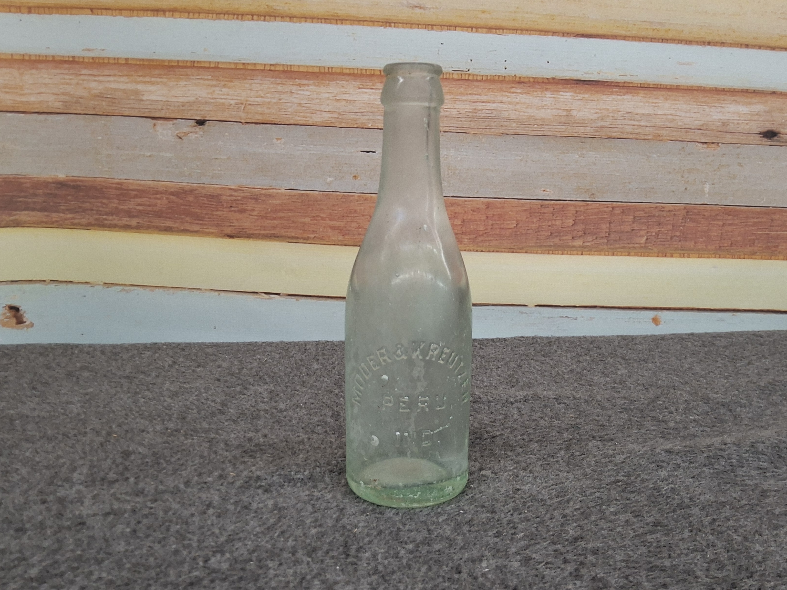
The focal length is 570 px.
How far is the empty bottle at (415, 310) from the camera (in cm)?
26.9
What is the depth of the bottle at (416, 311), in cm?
26.9
